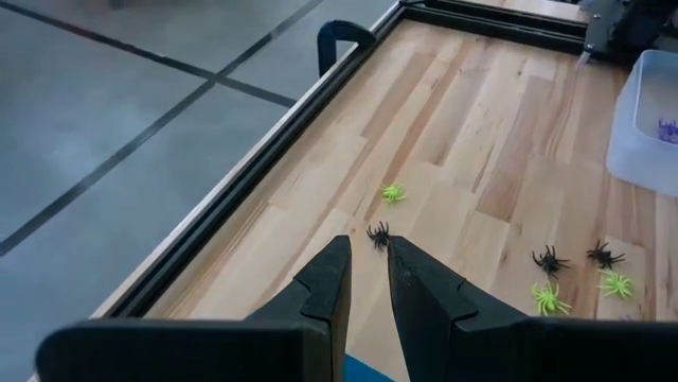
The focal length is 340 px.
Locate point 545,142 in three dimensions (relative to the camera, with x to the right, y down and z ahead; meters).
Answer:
(0.261, -0.066, 0.436)

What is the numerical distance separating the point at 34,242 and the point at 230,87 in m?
1.239

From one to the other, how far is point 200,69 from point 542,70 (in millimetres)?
2182

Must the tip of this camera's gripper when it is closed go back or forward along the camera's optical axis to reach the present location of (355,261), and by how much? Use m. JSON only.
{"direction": "forward", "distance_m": 0.236}

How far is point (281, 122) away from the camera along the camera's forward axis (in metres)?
0.462

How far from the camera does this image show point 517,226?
1.188 ft

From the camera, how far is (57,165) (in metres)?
1.743

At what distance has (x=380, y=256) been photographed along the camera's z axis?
34.8 centimetres

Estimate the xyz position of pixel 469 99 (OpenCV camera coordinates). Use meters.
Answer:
(0.187, -0.138, 0.497)

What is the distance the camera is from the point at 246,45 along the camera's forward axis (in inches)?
94.32

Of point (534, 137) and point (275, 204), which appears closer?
point (275, 204)

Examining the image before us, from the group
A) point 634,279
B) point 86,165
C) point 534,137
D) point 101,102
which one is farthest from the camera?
point 101,102

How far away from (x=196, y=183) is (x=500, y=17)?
4.648ft

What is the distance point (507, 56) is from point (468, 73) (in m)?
0.087

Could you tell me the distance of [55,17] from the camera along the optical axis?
2.812m

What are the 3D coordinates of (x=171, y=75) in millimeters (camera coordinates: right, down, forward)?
(-1096, -761, 2198)

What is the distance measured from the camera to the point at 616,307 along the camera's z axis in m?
0.306

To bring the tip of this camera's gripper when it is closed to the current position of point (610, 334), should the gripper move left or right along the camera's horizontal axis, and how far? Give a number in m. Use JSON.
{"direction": "right", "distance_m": 0.018}

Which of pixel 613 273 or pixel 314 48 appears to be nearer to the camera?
pixel 613 273

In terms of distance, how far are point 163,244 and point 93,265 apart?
133.8cm

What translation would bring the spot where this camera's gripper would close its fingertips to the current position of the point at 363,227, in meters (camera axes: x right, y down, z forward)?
(0.014, 0.017, 0.260)

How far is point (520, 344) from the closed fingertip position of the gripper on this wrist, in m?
0.068

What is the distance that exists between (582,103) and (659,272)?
25.9 centimetres

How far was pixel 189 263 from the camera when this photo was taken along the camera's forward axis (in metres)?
0.352

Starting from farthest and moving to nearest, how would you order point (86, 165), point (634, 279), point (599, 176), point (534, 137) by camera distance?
point (86, 165), point (534, 137), point (599, 176), point (634, 279)

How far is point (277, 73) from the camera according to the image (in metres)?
2.151

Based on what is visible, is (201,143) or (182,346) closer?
(182,346)
